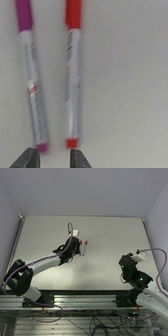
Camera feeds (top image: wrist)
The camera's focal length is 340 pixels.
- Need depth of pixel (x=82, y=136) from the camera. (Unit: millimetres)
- 276 millimetres
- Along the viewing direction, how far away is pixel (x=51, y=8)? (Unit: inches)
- 11.6 inches
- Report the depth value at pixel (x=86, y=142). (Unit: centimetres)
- 27.5 centimetres
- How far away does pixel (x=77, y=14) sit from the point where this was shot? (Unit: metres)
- 0.295 metres
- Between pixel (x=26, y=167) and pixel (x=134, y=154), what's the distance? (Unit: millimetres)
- 183 millimetres
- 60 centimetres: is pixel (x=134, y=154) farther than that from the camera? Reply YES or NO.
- NO
